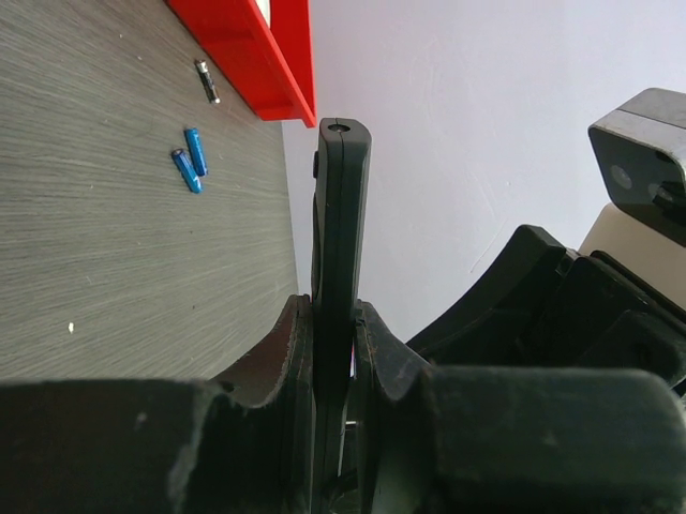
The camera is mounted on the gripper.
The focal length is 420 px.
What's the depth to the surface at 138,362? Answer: 279 millimeters.
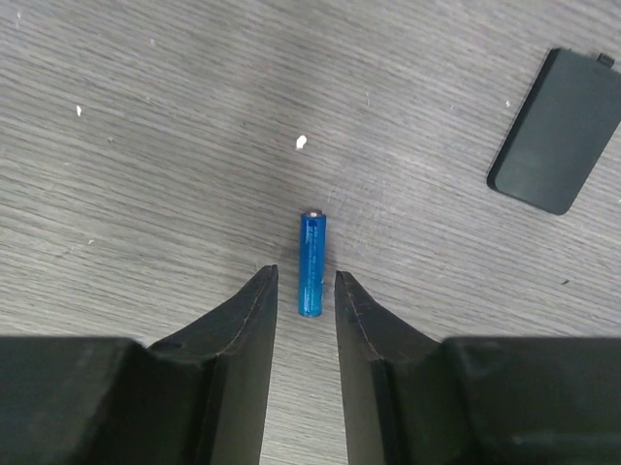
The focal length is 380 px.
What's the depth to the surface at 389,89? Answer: 140 millimeters.
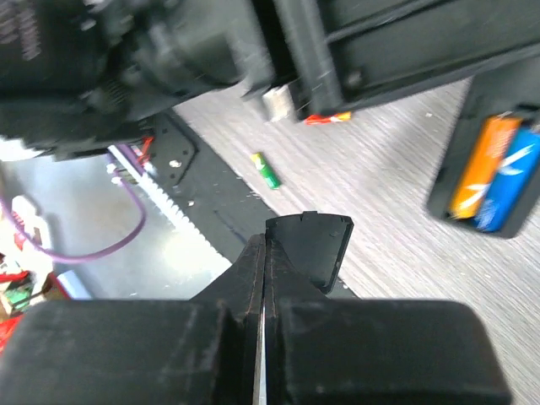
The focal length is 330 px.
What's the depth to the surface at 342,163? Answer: 313 millimeters.
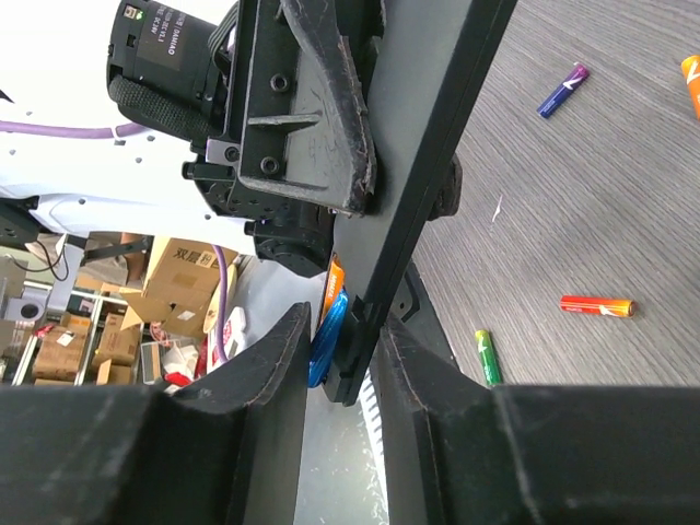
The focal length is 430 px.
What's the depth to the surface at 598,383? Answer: 256 millimeters.
